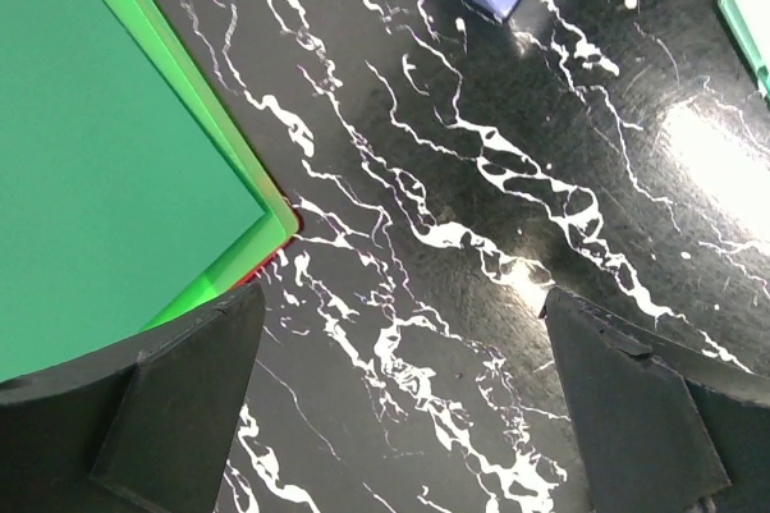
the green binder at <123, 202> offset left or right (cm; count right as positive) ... -20
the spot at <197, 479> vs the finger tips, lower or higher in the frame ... lower
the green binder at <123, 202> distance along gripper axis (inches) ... 6
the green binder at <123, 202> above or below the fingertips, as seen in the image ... above
